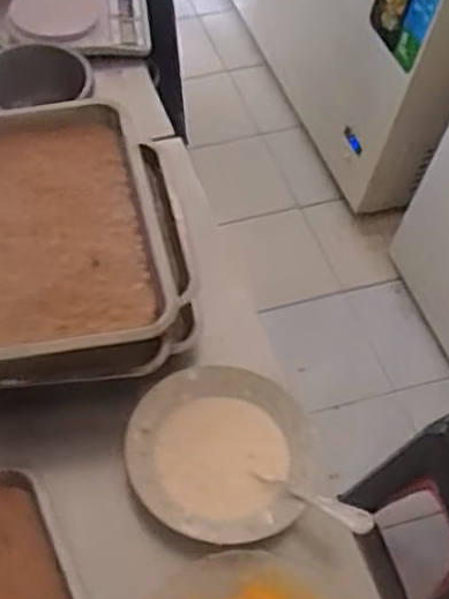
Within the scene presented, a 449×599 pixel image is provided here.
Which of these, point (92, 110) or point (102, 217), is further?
point (92, 110)

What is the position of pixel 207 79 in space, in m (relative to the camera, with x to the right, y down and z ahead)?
(-0.065, -0.711, 2.471)

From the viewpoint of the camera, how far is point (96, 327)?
2.365ft

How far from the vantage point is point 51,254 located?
771 millimetres

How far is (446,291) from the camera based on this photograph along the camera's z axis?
1.908 m

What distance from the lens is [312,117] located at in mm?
2232

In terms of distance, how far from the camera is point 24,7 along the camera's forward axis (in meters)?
1.213

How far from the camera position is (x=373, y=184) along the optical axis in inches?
81.35

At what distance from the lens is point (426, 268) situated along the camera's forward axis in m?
1.945

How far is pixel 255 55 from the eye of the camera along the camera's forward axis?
2.412 metres

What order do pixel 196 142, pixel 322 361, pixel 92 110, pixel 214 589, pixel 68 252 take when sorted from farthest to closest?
pixel 196 142
pixel 322 361
pixel 92 110
pixel 68 252
pixel 214 589

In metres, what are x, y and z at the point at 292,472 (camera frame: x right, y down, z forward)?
(0.071, 0.184, 0.772)

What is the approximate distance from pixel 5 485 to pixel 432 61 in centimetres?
147.8

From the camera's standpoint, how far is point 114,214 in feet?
2.687

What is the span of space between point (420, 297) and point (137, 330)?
1383mm

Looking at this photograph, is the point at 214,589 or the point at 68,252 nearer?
the point at 214,589

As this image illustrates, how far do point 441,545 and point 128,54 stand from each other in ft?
3.684

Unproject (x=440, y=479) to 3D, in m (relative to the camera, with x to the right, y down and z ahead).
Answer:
(0.328, 0.279, 1.150)

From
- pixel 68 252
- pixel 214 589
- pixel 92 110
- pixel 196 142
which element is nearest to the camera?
pixel 214 589

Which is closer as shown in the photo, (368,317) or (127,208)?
(127,208)

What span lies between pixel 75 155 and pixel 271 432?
393mm

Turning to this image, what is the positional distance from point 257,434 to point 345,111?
1484mm

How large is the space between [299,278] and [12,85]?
111.2 cm
